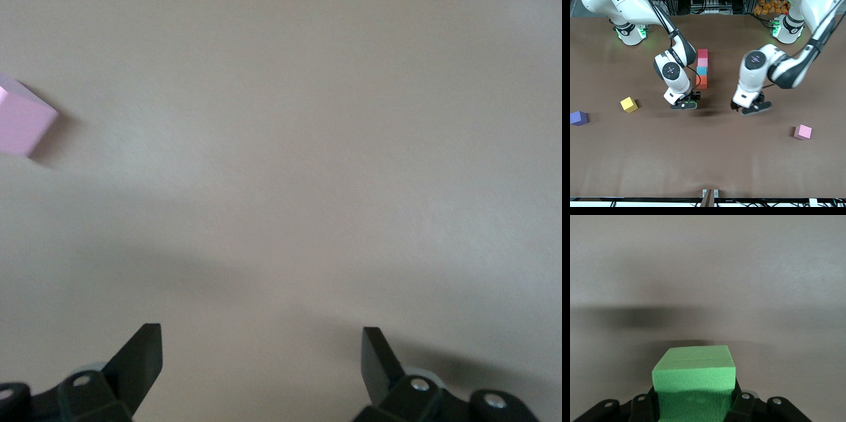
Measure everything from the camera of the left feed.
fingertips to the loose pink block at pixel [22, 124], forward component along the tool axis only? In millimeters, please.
179 millimeters from the fingertips.
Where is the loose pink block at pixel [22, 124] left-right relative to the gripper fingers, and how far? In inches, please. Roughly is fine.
About 10 inches to the left, I think.
